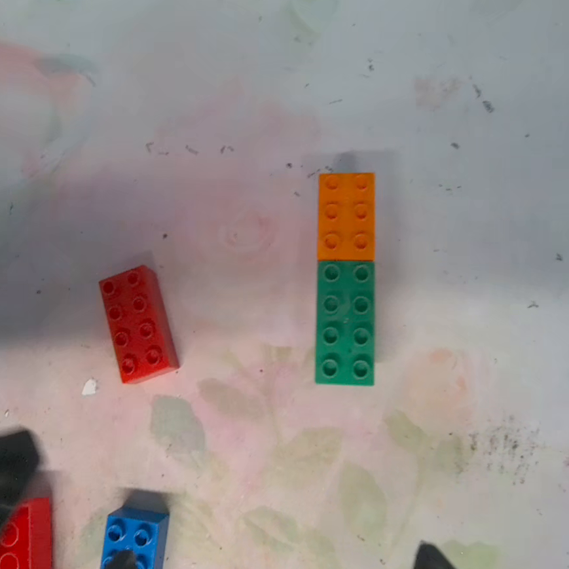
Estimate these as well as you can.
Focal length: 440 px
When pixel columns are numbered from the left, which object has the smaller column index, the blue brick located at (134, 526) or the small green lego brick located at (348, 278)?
the blue brick
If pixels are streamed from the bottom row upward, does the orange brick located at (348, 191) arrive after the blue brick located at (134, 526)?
yes
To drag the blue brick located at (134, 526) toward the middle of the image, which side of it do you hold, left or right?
right
